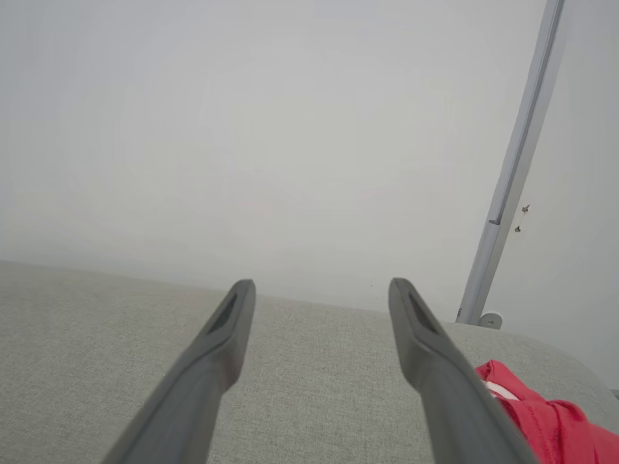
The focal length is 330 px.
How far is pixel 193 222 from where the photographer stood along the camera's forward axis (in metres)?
0.62

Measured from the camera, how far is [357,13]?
449 millimetres

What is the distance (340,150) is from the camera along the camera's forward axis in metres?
0.54

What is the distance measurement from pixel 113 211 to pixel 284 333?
0.45 m

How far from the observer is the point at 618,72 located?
0.47 metres

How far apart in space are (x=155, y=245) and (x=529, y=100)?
0.69 m

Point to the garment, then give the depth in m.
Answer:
[554, 425], 0.236 m

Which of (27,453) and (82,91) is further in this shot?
(82,91)

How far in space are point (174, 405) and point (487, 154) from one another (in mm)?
572

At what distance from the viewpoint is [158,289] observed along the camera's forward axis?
0.45m

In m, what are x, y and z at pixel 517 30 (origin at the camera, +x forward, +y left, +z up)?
(0.444, -0.292, 0.284)

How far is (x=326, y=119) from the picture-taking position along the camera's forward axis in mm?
517

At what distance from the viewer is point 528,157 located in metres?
0.52

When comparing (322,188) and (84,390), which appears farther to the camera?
(322,188)

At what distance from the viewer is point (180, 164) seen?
574 millimetres

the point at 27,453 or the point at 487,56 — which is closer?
the point at 27,453

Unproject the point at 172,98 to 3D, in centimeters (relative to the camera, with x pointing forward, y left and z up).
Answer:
(52.6, 21.9, 21.5)

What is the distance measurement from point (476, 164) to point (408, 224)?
145mm
